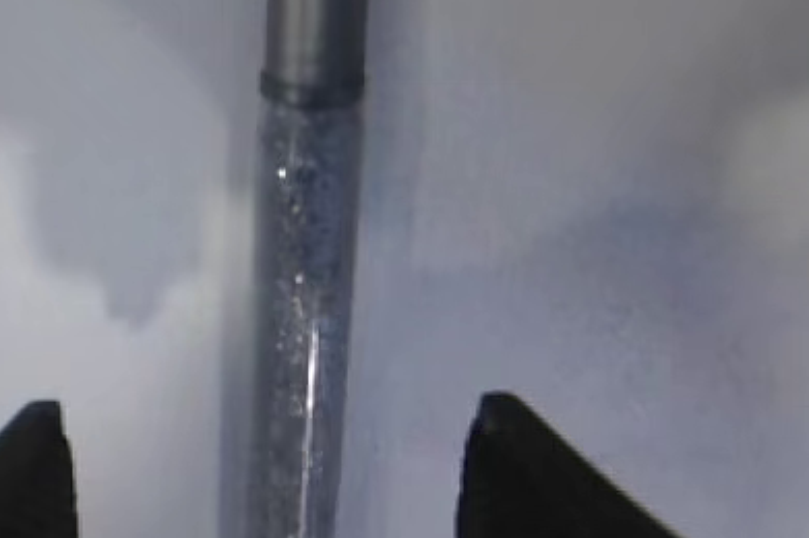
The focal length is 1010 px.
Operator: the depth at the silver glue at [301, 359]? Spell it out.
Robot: Fourteen centimetres
